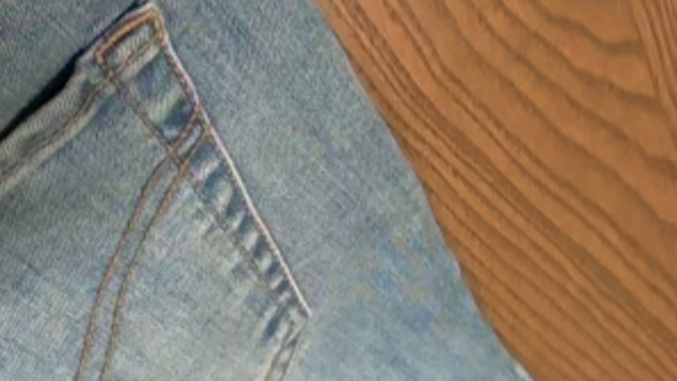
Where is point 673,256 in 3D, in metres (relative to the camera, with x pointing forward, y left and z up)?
(0.381, -0.154, -0.032)

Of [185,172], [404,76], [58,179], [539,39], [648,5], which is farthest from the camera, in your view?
[648,5]

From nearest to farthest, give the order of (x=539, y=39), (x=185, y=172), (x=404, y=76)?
(x=185, y=172) < (x=404, y=76) < (x=539, y=39)

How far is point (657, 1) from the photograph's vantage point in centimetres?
28.7

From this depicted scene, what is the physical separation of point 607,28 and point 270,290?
0.493 ft

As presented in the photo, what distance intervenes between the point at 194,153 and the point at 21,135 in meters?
0.045

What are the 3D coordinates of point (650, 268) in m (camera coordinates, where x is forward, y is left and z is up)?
(0.372, -0.141, -0.036)

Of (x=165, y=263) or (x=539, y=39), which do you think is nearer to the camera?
(x=165, y=263)

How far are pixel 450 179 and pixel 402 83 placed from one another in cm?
4.5

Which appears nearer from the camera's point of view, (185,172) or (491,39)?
(185,172)

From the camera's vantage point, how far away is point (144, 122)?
17.1cm

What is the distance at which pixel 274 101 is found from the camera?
0.635ft

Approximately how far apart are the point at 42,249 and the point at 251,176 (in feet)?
0.193

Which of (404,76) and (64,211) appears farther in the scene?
(404,76)

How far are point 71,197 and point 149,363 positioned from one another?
0.059 m

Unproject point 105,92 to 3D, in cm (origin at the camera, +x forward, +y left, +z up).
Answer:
(16.2, 5.3, 2.2)

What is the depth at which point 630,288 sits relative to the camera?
0.368m

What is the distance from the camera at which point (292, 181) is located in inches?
8.20

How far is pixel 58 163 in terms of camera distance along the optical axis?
0.526 feet

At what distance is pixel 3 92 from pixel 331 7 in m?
0.087

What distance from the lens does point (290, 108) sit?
198 mm

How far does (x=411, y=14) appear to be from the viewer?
0.213m

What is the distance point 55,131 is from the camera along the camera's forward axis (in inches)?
6.19
